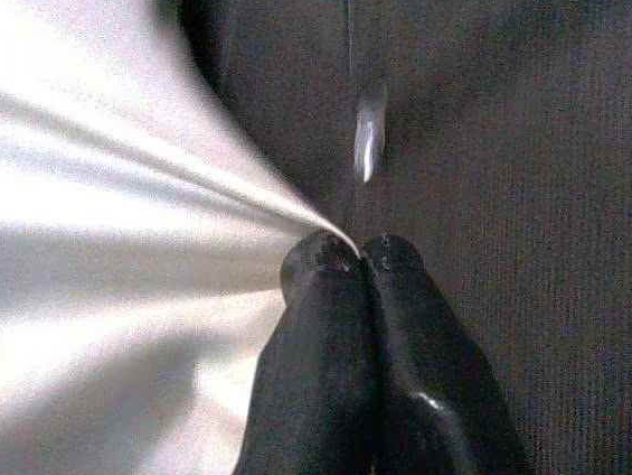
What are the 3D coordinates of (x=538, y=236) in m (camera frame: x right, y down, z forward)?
(0.054, 0.000, 0.110)

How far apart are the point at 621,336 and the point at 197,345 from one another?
9.1 cm

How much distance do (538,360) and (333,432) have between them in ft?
0.241

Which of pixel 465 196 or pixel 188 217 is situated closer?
pixel 188 217

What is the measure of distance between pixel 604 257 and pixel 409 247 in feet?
0.160

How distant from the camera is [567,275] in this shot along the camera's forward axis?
0.105m

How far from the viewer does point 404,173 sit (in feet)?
0.432

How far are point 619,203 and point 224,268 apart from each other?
0.289 ft

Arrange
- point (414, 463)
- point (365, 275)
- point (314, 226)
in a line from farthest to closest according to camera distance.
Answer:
1. point (314, 226)
2. point (365, 275)
3. point (414, 463)

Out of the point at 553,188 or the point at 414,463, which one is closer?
the point at 414,463

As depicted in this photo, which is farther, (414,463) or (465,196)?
(465,196)

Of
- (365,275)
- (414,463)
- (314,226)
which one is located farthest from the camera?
(314,226)

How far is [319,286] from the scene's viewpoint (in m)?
0.072

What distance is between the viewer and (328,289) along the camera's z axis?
0.071m

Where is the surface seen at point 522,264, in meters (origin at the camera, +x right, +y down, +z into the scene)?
(0.051, 0.007, 0.112)

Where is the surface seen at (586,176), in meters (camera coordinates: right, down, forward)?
(0.063, -0.014, 0.105)

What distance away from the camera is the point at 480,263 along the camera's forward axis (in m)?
0.118

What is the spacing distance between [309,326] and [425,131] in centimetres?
8.5

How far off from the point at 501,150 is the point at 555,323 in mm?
44

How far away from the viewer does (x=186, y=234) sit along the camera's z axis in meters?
0.095

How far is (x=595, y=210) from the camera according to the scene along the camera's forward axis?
0.339 feet

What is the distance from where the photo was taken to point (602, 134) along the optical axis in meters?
0.103

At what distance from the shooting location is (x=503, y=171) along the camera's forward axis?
0.116 metres
